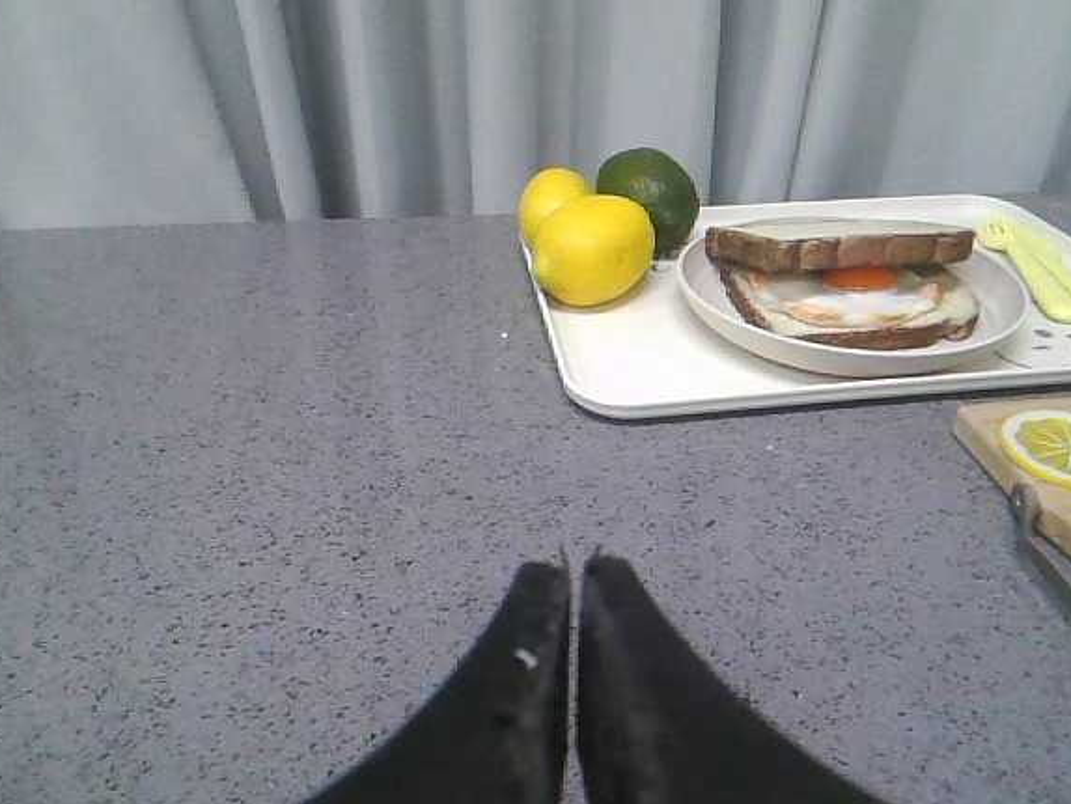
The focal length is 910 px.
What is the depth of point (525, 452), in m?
0.436
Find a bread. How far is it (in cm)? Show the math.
Position in the image: (790, 243)
Edges: (706, 245), (973, 245)
Size in the image = 973 - 706 = 267 px
Real size: about 15.3 cm
Depth = focal length * real size / size in the image = 910 * 15.3 / 267 = 52.1 cm
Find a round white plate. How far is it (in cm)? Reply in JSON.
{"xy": [1002, 293], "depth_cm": 54.5}
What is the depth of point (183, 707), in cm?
30.8
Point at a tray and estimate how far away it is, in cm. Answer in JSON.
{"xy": [637, 359], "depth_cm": 51.2}
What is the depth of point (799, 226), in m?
0.547
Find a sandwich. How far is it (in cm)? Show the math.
Position in the image: (833, 280)
Edges: (724, 284), (963, 284)
Size in the image = 963 - 724 = 239 px
Real size: about 14.1 cm
Depth = focal length * real size / size in the image = 910 * 14.1 / 239 = 53.7 cm
